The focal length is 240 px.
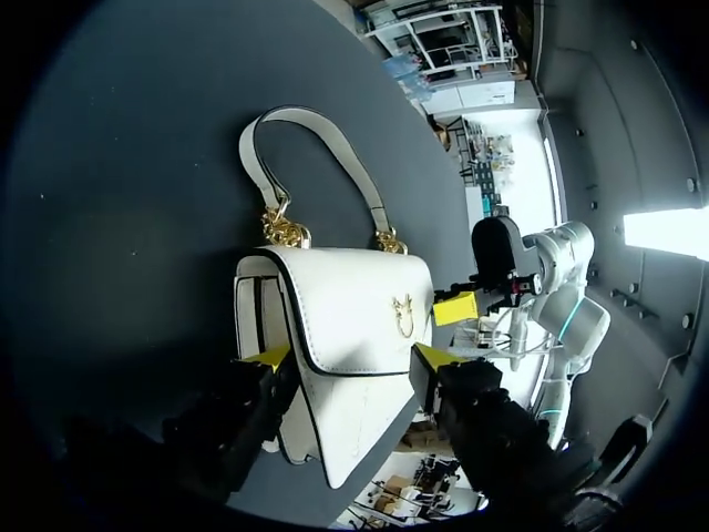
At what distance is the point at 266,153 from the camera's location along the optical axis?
139 mm

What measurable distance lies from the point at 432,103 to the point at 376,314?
501.0 cm

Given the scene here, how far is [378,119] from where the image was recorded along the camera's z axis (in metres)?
0.291

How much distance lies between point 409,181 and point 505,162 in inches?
214.00

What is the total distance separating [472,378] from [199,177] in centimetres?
15.5

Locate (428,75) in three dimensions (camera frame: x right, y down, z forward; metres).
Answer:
(1.272, -3.230, 2.926)

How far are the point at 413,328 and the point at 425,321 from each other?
1.49 inches

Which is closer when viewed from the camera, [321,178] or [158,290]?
[158,290]

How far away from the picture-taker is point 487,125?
4.088 metres

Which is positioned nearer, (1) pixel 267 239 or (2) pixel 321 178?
(1) pixel 267 239

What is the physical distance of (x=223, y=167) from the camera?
0.113 meters

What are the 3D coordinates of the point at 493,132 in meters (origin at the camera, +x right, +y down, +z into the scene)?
(3.202, -3.017, 4.073)

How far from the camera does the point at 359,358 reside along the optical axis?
111 millimetres

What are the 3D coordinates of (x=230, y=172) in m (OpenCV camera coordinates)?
(-0.073, -0.054, 0.118)

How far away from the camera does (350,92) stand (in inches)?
9.04

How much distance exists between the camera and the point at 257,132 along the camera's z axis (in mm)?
131

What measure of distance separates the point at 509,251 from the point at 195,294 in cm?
30.4

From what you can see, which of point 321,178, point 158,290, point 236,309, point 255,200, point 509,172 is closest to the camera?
point 158,290

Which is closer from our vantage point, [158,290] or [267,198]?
[158,290]

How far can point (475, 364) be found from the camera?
76 millimetres

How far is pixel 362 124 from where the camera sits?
25.0 cm

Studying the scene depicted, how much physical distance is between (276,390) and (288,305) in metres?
0.034

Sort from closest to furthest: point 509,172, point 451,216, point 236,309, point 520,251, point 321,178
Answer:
point 236,309 < point 321,178 < point 520,251 < point 451,216 < point 509,172
